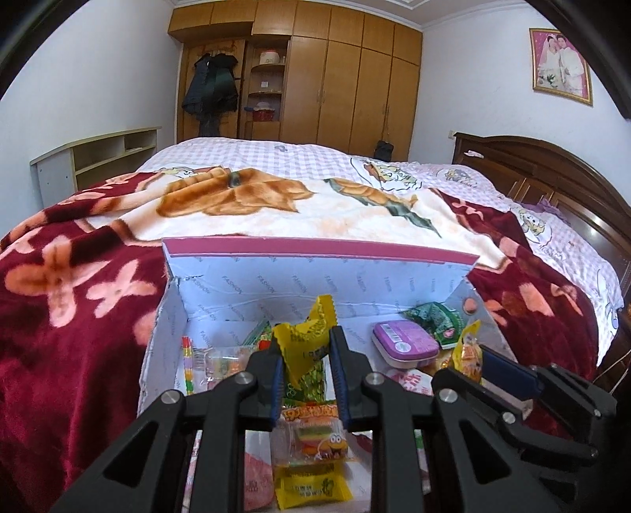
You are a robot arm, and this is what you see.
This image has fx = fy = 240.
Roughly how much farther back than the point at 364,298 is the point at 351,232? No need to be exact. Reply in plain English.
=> By about 20 cm.
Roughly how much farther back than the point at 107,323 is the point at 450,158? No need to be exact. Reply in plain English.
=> By about 172 cm.
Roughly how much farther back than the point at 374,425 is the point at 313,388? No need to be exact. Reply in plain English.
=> By about 9 cm.
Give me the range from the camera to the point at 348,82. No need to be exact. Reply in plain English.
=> The point at 348,82 sits about 209 cm away.
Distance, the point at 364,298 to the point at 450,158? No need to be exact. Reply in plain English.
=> ~243 cm
